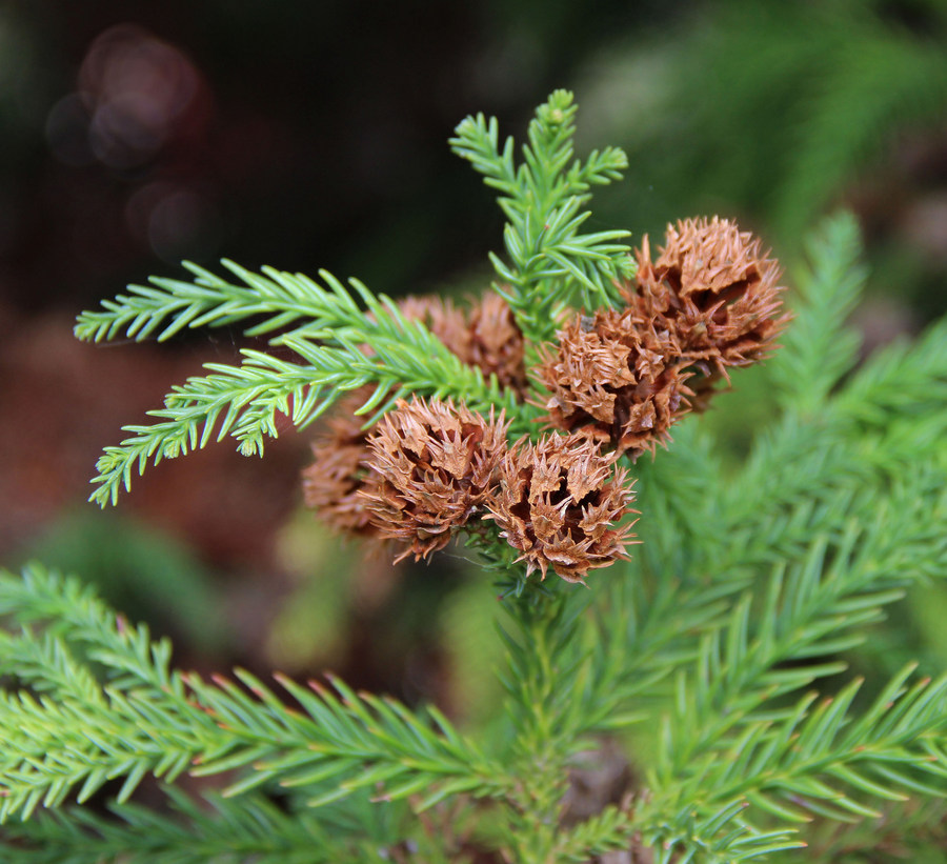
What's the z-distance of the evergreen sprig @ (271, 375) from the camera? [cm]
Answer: 15.9
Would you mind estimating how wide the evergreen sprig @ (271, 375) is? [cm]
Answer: 2.5
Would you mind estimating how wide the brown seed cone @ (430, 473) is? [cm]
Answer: 1.9
